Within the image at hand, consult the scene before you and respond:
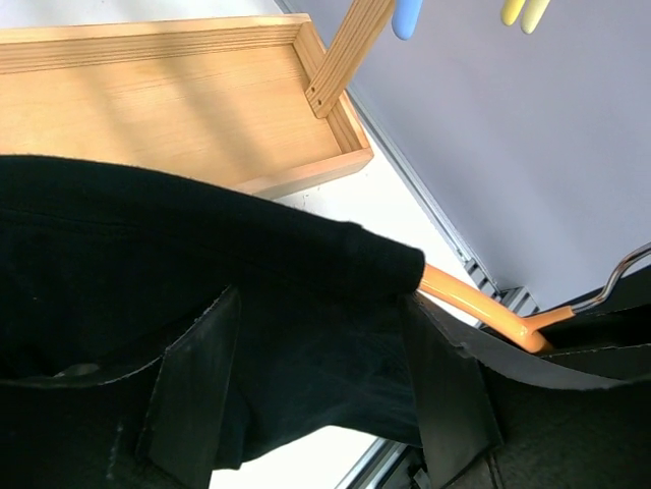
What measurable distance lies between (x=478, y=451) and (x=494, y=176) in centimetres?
58.4

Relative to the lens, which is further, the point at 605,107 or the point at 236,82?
the point at 236,82

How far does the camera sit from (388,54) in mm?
609

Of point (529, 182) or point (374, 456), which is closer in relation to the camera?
point (374, 456)

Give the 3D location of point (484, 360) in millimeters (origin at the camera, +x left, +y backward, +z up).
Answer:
(-32, -81, -23)

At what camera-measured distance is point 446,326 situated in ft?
0.341

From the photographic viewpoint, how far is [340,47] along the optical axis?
1.619ft

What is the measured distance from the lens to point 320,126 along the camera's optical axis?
0.587 metres

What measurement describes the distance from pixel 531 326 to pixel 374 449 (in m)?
0.396

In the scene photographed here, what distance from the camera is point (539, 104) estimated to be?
49.7 cm

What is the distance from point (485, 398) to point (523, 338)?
104 millimetres

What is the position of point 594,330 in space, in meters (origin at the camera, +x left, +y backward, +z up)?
(-0.108, -0.158, -0.033)

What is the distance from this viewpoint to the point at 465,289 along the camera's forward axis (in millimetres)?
149

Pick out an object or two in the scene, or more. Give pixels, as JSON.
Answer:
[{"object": "orange hanger", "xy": [478, 301]}, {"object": "black cloth", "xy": [203, 234]}]

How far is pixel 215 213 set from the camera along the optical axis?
0.131 m

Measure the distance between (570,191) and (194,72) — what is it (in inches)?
20.76

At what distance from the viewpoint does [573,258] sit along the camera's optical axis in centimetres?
58.3
